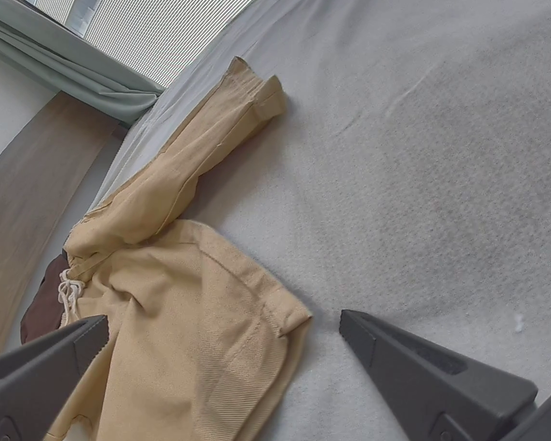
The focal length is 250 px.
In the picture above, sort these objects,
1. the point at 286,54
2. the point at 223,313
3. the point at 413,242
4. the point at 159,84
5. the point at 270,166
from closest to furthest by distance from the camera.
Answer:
1. the point at 413,242
2. the point at 223,313
3. the point at 270,166
4. the point at 286,54
5. the point at 159,84

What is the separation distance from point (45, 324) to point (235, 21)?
0.980 m

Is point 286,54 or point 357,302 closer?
point 357,302

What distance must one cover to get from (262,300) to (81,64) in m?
1.375

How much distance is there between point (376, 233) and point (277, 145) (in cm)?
9.3

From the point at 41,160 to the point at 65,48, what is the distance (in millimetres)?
557

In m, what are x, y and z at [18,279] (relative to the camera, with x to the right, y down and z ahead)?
(-0.917, 0.252, 0.607)

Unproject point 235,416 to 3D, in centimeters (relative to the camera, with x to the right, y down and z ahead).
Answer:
(-1.3, 8.0, 8.8)

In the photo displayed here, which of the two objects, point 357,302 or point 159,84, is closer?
point 357,302

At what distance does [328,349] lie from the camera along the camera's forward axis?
87mm

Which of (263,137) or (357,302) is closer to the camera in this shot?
(357,302)

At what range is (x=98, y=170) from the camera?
3.283ft

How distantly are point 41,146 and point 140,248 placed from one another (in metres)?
1.144

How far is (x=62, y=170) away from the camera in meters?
0.855

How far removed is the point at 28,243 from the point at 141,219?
95.5 centimetres

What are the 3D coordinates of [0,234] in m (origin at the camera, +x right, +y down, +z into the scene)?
(-1.011, 0.090, 0.585)

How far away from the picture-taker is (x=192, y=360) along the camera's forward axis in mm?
120

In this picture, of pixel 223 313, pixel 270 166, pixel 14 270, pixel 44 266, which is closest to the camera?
pixel 223 313

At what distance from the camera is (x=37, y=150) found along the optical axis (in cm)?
76.9

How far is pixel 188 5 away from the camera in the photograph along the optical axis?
31.29 inches

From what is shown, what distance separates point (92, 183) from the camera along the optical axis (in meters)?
0.962

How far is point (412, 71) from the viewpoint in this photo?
111 millimetres

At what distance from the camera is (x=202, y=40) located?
94.3cm
